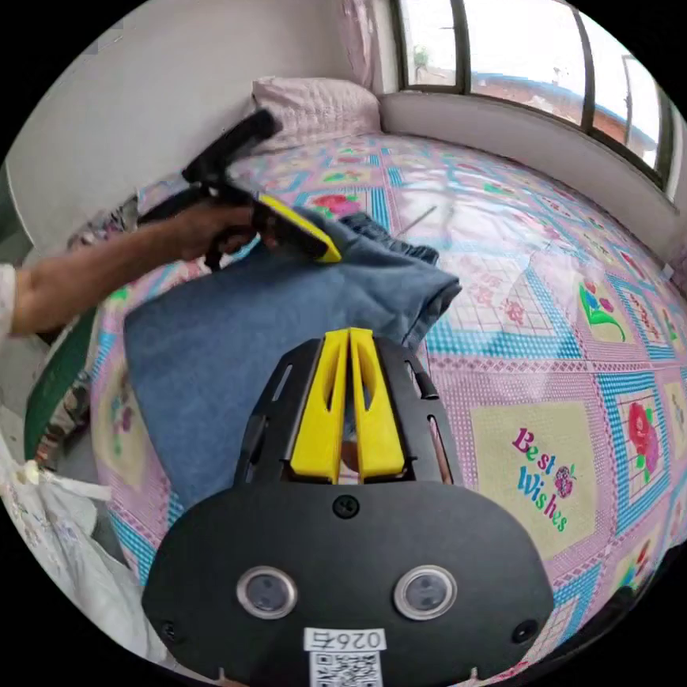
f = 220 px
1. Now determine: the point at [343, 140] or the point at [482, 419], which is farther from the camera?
The point at [343, 140].
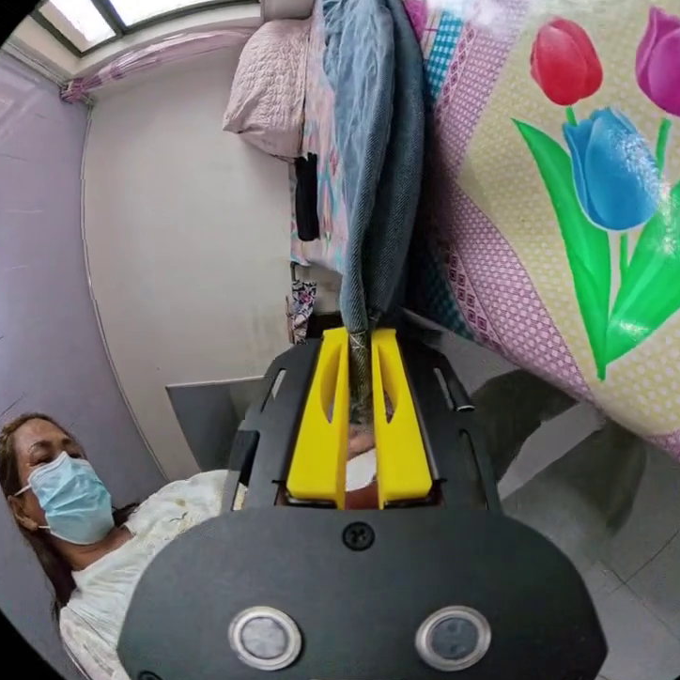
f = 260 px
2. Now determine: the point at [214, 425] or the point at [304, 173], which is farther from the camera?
The point at [214, 425].
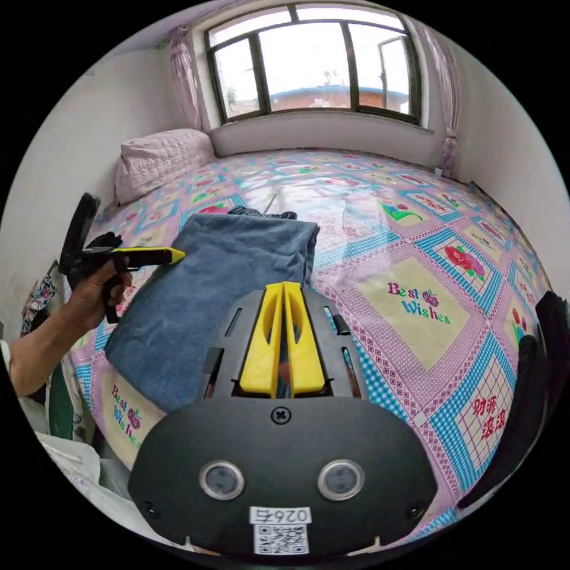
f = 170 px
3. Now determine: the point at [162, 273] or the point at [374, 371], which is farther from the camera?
The point at [162, 273].
